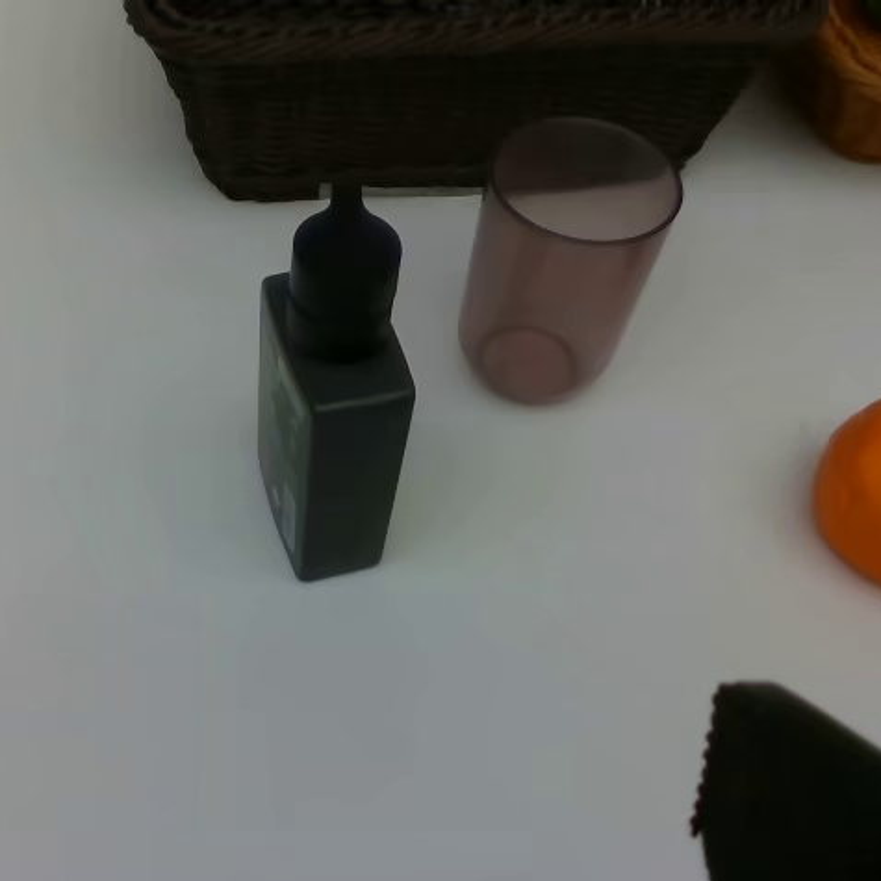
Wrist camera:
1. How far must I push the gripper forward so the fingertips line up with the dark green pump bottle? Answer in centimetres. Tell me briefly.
Roughly 21.5cm ahead of the tips.
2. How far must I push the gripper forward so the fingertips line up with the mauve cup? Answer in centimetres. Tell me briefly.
Roughly 28.2cm ahead of the tips.
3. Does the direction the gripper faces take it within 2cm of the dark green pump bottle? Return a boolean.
False
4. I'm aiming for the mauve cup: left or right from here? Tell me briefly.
right
